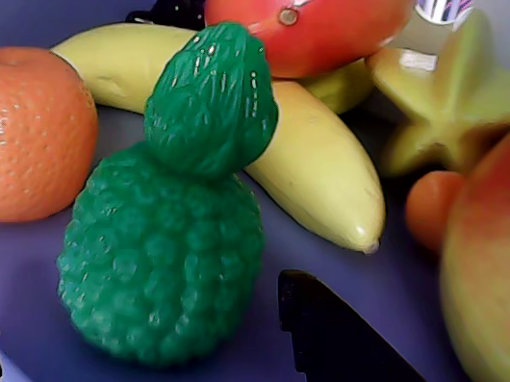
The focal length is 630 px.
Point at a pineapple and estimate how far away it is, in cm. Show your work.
Location: (164, 267)
Edges: (126, 358), (238, 24)
Apparent size = sqrt((238 - 126)^2 + (358 - 24)^2) = 352 px
True size: about 6.9 cm
Depth = focal length * true size / apparent size = 630 * 6.9 / 352 = 12.3 cm
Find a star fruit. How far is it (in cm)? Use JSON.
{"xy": [448, 105], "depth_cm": 18.6}
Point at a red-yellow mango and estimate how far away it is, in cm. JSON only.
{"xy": [318, 4], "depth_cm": 18.0}
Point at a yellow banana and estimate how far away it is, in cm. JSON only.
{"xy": [318, 172], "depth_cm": 18.3}
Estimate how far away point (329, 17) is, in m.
0.18
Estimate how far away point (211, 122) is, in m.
0.11
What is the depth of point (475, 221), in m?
0.14
